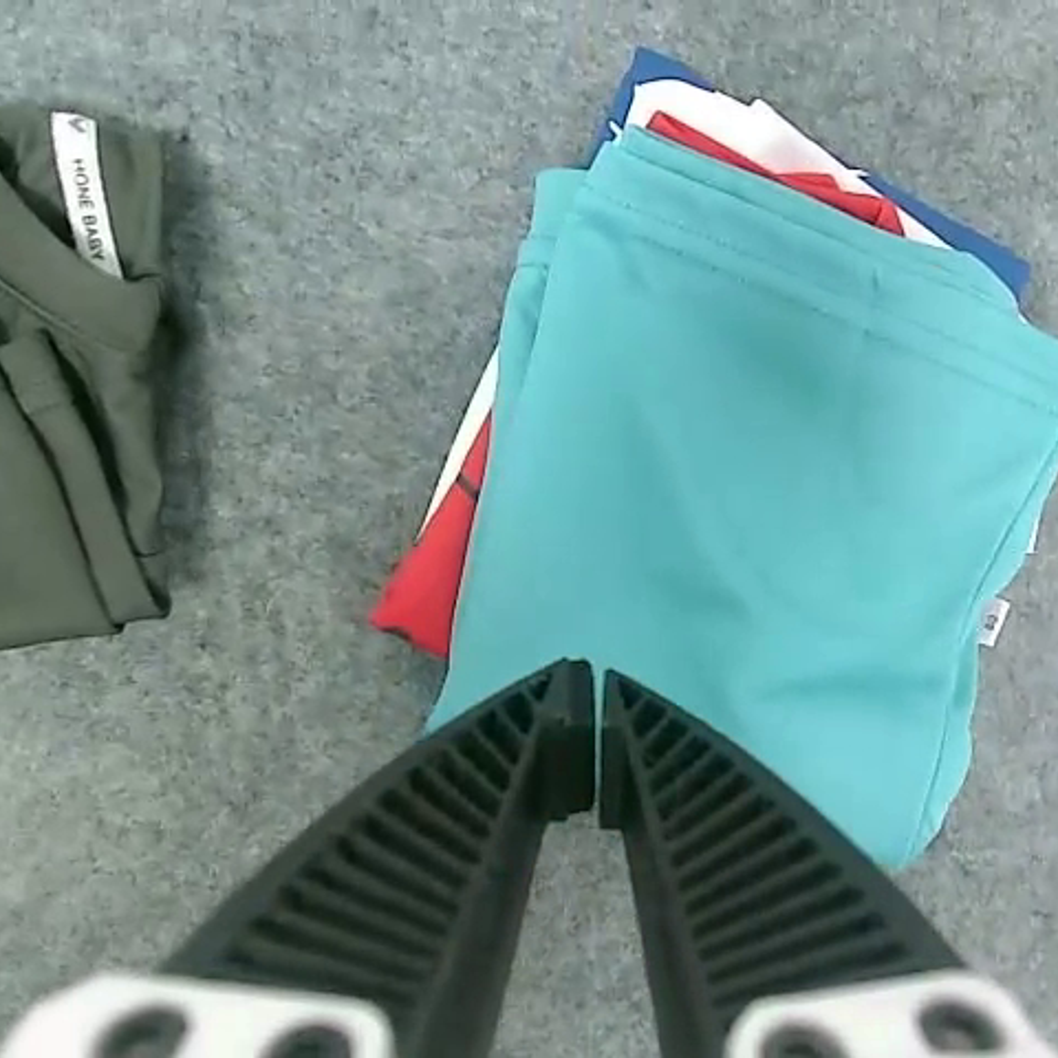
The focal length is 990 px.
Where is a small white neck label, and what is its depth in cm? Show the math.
Position in the image: (89, 186)
Edges: (71, 114), (98, 268)
Size in the image = sqrt((98 - 71)^2 + (268 - 114)^2) = 156 px
Actual size: about 4.3 cm
Depth = focal length * actual size / size in the image = 990 * 4.3 / 156 = 27.3 cm
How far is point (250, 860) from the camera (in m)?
0.272
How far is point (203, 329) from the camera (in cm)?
28.0
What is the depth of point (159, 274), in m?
0.277
